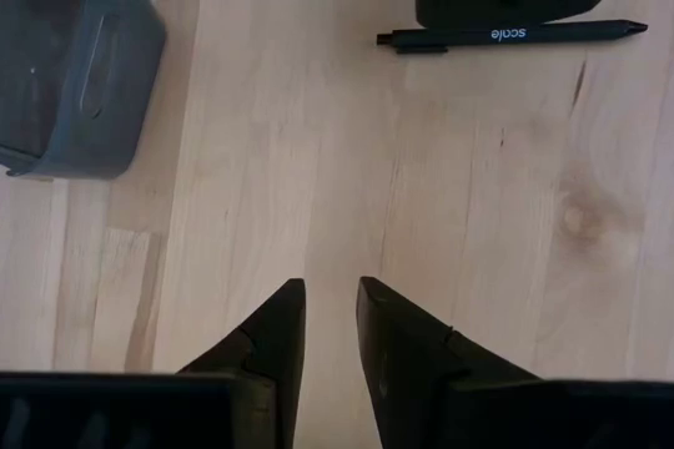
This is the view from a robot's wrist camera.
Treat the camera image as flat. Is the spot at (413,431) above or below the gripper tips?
Below.
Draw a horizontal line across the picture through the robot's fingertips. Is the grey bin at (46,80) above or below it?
Above.
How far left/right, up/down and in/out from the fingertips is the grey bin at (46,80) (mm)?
187 millimeters to the left; 57 millimeters up; 208 millimeters forward.
